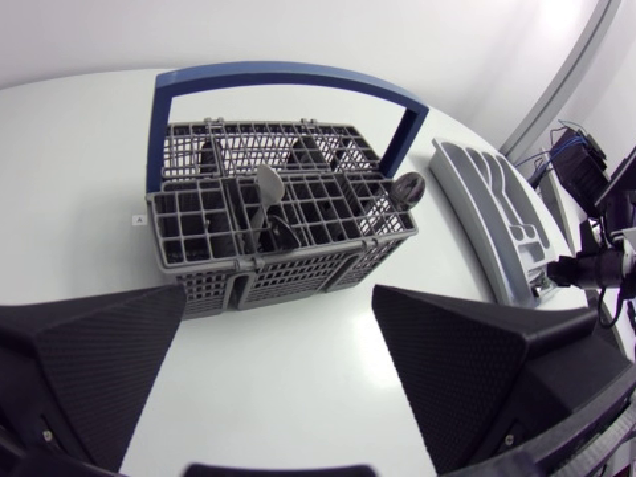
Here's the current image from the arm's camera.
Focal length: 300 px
In this photo, does the basket @ (264, 239) lie less than 10 cm from the point the shot was taken from? No
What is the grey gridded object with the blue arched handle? It is a dishwasher cutlery basket.
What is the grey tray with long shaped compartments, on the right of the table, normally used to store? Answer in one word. Cutlery
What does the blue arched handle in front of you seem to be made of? Hard plastic
